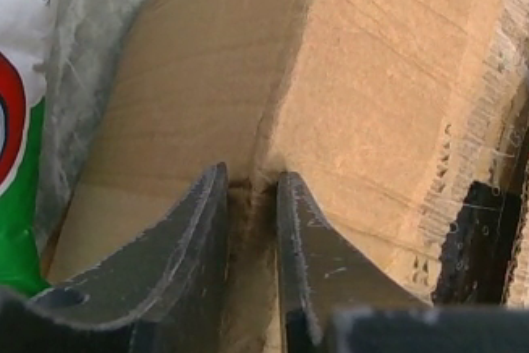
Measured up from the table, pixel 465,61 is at 7 in.
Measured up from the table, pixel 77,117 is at 0 in.
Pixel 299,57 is 7 in above the table.
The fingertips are 7 in off the table.
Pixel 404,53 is 7 in above the table.
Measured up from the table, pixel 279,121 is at 7 in.
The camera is 12 in above the table.
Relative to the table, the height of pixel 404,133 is 7 in.
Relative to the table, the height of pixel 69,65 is 0 in.
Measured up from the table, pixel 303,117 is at 7 in.
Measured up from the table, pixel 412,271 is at 7 in.
